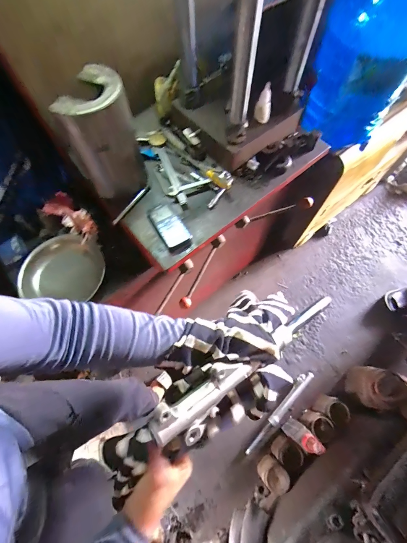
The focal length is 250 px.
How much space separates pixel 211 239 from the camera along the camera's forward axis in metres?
0.511

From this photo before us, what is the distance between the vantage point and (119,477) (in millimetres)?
367

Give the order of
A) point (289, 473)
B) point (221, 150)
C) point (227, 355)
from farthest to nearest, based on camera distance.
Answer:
1. point (289, 473)
2. point (221, 150)
3. point (227, 355)

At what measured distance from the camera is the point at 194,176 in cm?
54.9

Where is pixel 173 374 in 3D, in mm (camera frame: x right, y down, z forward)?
(-49, 167, 401)

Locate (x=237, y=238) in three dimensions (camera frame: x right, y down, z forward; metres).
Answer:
(0.136, -0.133, 0.998)

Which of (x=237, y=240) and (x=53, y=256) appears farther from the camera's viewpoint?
(x=237, y=240)

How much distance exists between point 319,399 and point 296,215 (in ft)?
2.726

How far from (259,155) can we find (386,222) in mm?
1387

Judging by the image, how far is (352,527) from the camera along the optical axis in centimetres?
72.7

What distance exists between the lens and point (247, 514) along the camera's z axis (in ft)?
2.996

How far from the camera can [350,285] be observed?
1.388 meters

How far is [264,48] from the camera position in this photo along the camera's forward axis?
2.376ft

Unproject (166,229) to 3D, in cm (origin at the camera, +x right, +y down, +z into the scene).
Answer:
(-7.5, -8.4, 49.7)

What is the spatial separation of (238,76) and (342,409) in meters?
1.217

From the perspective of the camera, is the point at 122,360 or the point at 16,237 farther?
the point at 16,237

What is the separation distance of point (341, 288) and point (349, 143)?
81.2cm

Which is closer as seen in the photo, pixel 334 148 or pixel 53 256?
pixel 53 256

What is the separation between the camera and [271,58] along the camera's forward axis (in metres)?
0.734

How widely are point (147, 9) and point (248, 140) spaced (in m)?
0.410

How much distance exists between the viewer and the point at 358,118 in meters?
0.754

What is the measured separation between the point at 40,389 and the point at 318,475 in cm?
99.9

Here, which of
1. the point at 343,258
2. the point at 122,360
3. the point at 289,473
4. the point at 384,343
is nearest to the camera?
the point at 122,360
